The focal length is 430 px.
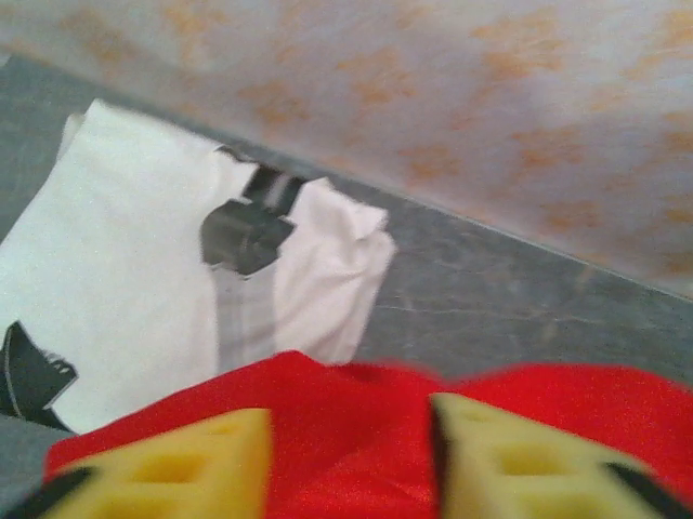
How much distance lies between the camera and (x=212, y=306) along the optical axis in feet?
0.95

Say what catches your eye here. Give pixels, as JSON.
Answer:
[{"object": "red cloth", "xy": [563, 411]}]

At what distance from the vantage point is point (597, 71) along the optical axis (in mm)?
263

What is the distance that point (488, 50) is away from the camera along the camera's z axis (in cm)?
26.6

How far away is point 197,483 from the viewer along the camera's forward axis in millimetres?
61

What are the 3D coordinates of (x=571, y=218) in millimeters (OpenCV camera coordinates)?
(215, -39, 395)

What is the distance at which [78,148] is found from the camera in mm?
283

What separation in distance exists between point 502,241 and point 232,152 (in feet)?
0.85

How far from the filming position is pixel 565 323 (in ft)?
1.29

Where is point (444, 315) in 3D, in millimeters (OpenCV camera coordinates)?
(88, 47, 363)

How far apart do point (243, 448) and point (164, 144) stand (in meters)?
0.28

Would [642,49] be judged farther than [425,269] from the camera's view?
No

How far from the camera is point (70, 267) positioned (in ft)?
0.85

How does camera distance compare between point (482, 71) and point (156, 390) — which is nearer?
point (156, 390)

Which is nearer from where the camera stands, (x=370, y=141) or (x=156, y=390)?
(x=156, y=390)

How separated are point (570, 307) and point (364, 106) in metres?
0.27

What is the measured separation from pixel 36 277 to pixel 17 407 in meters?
0.07

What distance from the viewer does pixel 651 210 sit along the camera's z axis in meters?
0.36
